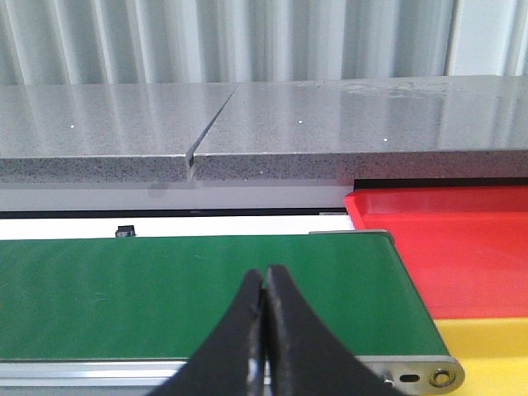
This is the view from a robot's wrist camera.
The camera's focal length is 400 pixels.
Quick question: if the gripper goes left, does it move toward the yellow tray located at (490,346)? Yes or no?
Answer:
No.
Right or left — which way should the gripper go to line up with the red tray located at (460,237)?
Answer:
Right.
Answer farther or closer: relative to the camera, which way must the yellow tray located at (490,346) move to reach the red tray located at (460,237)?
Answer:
Farther.
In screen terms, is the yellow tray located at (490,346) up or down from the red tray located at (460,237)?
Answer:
Down.
